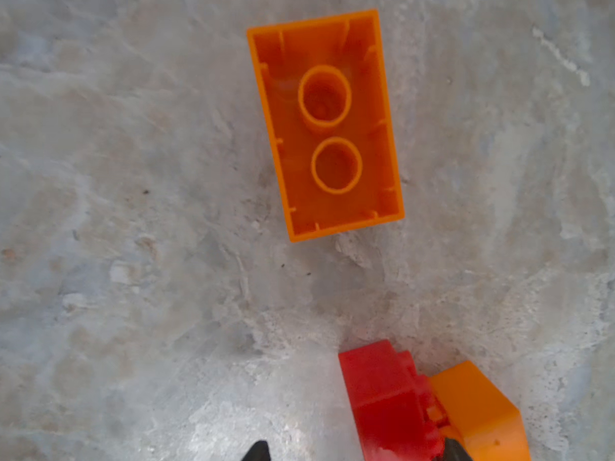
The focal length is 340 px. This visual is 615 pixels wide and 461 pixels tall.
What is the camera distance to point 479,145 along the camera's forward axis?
0.118m

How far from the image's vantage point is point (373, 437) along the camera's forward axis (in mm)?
90

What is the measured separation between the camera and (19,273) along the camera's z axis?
12.1cm

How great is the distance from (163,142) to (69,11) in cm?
4.1

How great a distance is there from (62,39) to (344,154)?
88 mm

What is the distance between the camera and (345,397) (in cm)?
12.4

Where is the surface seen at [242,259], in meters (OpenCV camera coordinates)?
(-0.021, 0.010, 0.120)

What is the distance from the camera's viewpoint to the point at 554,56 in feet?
0.378

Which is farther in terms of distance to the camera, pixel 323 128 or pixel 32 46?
pixel 32 46

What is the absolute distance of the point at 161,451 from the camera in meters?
0.127

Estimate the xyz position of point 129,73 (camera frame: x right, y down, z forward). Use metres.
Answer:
(-0.051, -0.043, 0.113)

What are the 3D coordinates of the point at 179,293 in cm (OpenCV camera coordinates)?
(-4.2, 2.0, 12.1)

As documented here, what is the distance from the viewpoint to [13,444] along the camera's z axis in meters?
0.127

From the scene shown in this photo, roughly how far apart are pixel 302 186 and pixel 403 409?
0.065m

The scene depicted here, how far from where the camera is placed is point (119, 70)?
0.113m

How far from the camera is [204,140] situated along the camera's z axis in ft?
0.373

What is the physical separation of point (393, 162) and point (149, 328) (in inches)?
3.79

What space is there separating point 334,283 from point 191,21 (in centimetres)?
8.8

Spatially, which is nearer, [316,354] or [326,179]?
[326,179]

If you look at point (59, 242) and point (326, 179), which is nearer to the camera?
point (326, 179)

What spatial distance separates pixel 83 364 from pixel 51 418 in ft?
0.073
